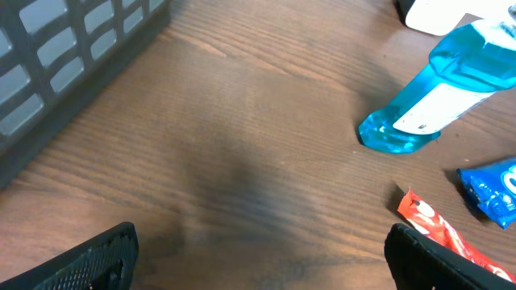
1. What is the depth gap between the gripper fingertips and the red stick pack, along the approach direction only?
9.5 centimetres forward.
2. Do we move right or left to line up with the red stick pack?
Right!
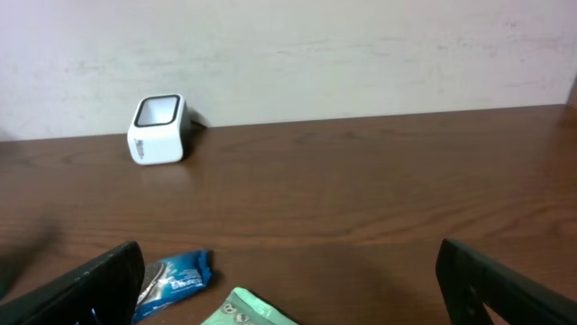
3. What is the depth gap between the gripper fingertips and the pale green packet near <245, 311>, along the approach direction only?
9.9 centimetres forward.
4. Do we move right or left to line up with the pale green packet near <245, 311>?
Left!
